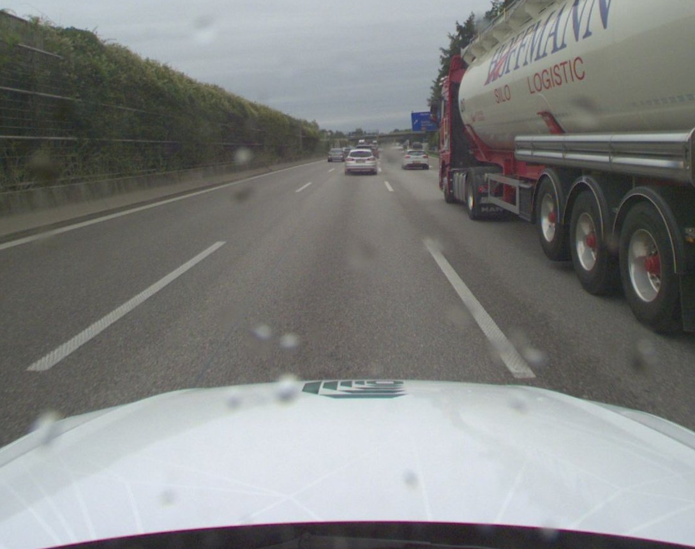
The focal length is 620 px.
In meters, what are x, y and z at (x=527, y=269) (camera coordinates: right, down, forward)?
(2.21, -0.09, 7.73)

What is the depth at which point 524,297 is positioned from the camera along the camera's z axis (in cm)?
634

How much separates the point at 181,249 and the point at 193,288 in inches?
114

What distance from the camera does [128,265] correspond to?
835cm

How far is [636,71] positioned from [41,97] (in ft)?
44.1

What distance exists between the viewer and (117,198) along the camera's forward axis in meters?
16.6

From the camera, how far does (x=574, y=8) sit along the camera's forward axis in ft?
20.8

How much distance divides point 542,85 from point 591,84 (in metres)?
1.47

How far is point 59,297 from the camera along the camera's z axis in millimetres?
6643

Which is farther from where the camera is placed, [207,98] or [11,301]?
[207,98]

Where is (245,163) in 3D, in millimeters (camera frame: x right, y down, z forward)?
(-5705, -6157, 34263)

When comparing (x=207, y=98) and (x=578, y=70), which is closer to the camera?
(x=578, y=70)

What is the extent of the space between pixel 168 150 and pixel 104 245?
45.9 feet

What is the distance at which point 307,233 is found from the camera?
1115 cm

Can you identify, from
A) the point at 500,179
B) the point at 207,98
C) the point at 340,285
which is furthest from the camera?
the point at 207,98

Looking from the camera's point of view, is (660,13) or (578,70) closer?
(660,13)

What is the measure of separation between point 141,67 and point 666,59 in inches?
721

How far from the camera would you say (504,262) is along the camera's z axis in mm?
8201

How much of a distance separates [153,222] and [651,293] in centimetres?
1032

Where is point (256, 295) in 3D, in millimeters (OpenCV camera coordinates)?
(-949, 182, 6657)

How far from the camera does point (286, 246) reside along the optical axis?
9.90m

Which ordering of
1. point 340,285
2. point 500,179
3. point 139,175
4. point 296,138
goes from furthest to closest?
point 296,138
point 139,175
point 500,179
point 340,285

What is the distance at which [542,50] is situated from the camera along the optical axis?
7368 mm
